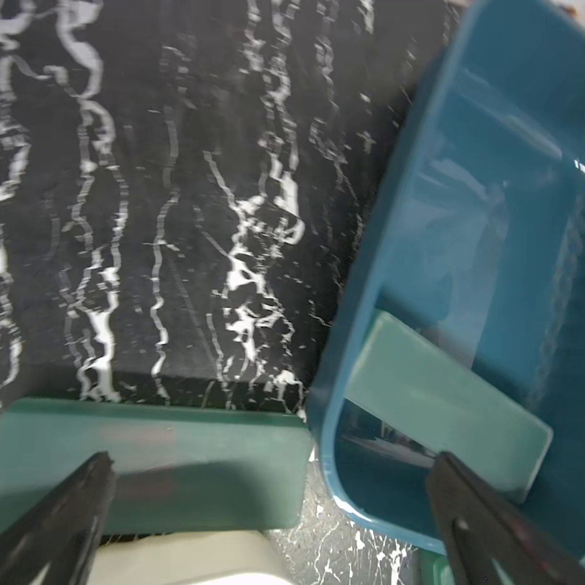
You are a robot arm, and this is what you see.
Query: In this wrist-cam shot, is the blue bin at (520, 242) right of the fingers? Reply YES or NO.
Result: YES
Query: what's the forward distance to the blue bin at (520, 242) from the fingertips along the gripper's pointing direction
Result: around 0.227 metres
